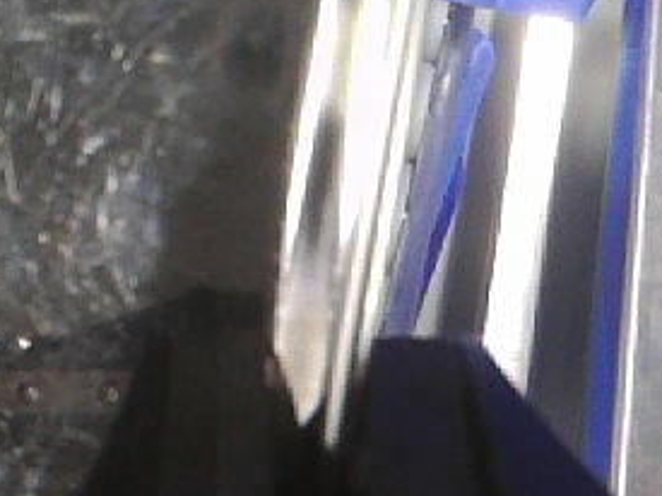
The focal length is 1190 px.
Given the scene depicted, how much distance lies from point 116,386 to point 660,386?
0.144 m

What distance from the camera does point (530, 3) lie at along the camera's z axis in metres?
0.340

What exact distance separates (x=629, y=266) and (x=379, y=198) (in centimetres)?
16.0

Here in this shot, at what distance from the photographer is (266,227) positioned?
0.487 feet

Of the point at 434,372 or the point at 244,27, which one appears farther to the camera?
the point at 244,27

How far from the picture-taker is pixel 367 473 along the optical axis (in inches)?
3.78

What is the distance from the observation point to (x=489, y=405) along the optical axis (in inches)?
4.20

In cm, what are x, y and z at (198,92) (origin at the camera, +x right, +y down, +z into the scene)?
(-1.6, -1.9, 14.6)

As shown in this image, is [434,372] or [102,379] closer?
[434,372]

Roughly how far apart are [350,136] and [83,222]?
0.128 feet

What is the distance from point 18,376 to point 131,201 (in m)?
0.032

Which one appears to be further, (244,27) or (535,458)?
(244,27)

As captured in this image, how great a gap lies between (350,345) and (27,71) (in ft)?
0.193

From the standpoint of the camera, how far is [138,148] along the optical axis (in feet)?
0.491

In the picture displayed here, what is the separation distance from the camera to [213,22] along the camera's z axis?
14.3 centimetres

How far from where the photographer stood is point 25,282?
15.9 centimetres

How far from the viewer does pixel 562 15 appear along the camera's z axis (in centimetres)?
34.3

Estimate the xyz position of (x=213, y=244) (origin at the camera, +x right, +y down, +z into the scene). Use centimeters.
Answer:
(-1.5, 0.0, 15.4)

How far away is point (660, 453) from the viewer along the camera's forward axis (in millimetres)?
261

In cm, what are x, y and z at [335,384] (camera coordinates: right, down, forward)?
(0.0, 1.3, 11.5)
